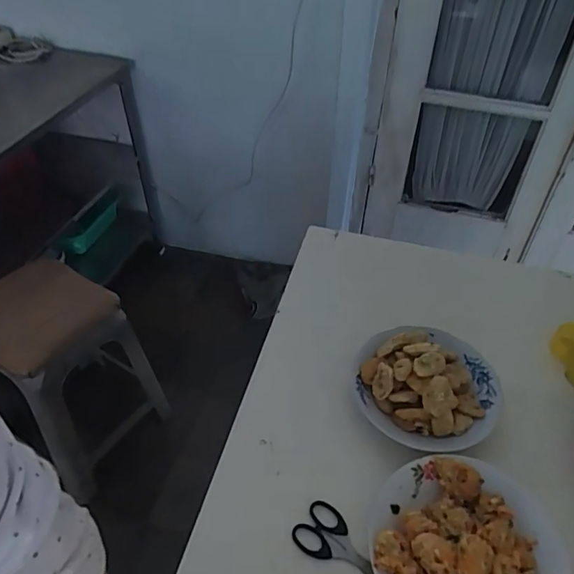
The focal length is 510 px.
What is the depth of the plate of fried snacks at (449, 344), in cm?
67.9
